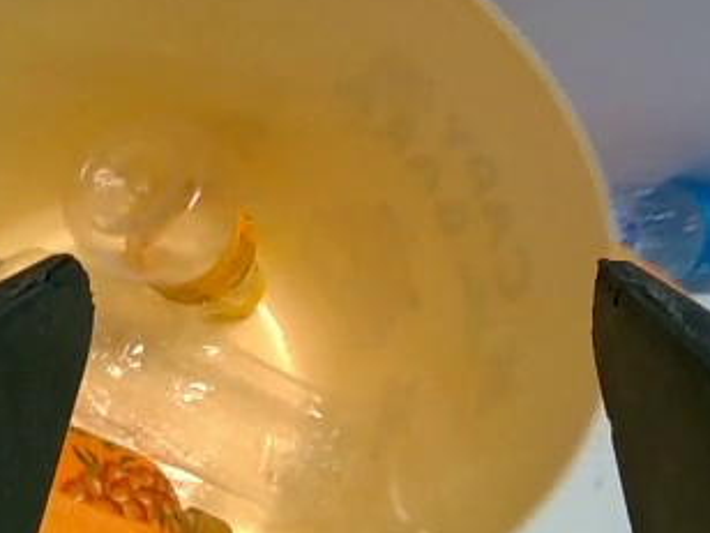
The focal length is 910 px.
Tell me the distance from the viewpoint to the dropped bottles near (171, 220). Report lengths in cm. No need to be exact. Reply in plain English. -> The dropped bottles near (171, 220) lies at roughly 41 centimeters from the camera.
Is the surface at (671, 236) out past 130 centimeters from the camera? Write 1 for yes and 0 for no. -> 0
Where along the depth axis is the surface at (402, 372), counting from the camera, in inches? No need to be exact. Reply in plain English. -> From the viewpoint of this photo, the surface at (402, 372) is 16 inches away.
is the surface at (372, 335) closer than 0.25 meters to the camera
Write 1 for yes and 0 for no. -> 0
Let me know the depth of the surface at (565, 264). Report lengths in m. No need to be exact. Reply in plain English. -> In this image, the depth of the surface at (565, 264) is roughly 0.30 meters.
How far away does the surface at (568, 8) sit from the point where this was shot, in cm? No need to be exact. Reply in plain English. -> The estimated depth of the surface at (568, 8) from the camera is 40 centimeters.
